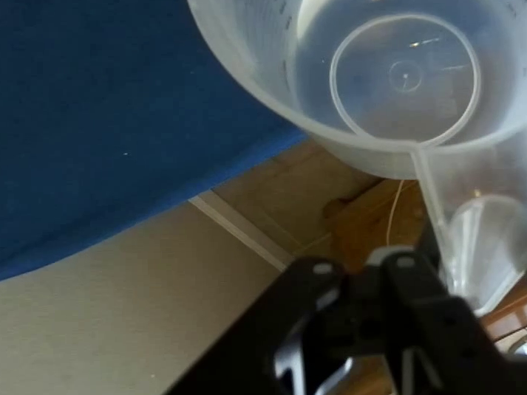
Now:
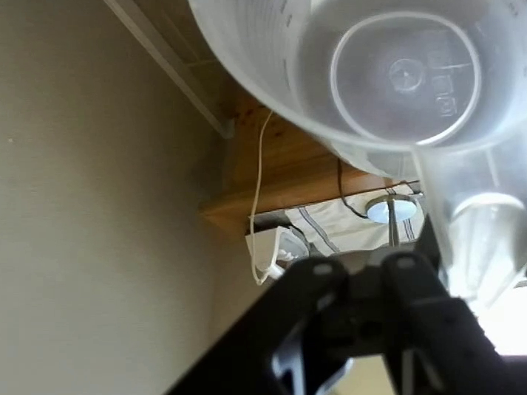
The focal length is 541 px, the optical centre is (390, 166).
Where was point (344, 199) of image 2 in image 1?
hidden
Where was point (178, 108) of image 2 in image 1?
hidden
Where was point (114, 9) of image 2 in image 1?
[222, 221]
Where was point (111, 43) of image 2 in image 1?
[225, 253]
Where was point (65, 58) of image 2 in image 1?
[189, 279]
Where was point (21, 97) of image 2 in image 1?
[157, 329]
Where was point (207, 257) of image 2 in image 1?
out of view
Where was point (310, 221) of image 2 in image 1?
hidden
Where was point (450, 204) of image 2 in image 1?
moved
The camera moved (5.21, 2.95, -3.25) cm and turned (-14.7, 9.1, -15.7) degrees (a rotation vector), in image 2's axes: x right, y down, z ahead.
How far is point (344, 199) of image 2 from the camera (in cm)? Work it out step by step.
In image 1: hidden, so can't triangulate
Depth ≈ 133.1 cm
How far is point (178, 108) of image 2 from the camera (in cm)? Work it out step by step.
In image 1: hidden, so can't triangulate
Depth ≈ 162.2 cm
